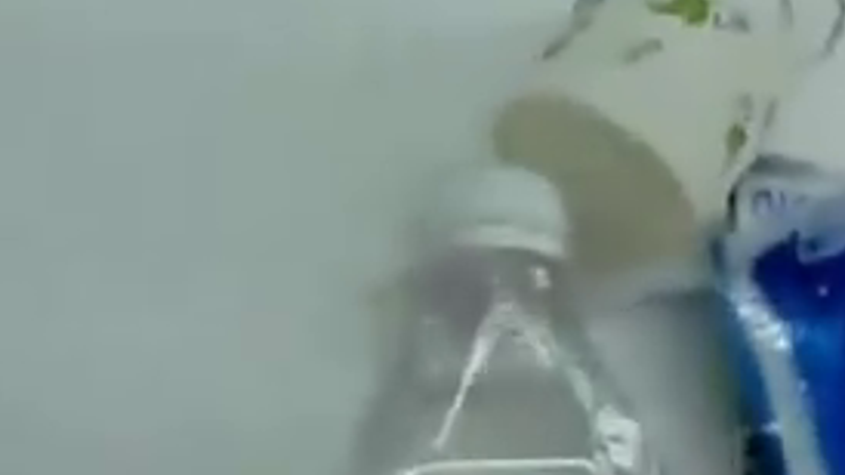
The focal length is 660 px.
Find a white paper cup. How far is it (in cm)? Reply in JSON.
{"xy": [649, 106], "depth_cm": 12.8}
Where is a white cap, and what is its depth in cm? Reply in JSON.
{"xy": [504, 186], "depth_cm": 12.7}
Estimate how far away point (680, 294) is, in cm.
17.5
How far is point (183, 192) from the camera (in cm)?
14.8
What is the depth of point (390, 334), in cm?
14.9
